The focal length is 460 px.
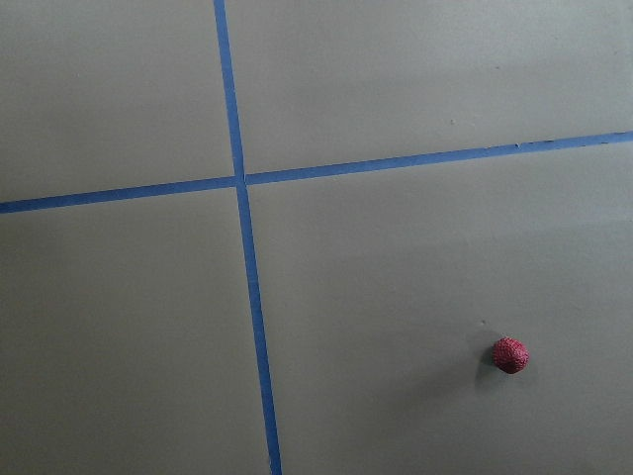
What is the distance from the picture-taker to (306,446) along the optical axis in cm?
40.9

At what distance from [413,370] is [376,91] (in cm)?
26.2

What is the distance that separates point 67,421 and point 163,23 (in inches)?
14.41

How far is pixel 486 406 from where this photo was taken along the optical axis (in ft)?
1.39

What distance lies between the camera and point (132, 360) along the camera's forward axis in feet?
1.32

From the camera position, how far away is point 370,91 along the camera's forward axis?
434mm

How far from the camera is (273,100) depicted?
16.82 inches

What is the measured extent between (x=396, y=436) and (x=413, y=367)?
64mm

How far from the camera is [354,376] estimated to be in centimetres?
41.6

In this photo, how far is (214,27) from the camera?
42.8cm

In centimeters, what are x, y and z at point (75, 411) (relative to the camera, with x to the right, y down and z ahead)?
(-20.9, 14.8, 39.8)

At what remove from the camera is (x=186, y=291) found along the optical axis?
411 mm

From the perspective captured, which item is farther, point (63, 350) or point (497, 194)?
point (497, 194)

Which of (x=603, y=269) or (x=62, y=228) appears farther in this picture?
(x=603, y=269)

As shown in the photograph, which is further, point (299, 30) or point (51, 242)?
point (299, 30)

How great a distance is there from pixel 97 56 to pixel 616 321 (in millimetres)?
543

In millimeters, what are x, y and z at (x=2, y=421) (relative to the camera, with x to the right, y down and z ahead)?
(-271, 156, 394)

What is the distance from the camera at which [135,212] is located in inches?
16.24

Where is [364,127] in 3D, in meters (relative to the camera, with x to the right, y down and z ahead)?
(0.044, -0.106, 0.431)

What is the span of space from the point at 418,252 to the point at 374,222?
0.165 ft

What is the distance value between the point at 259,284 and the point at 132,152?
0.543 feet
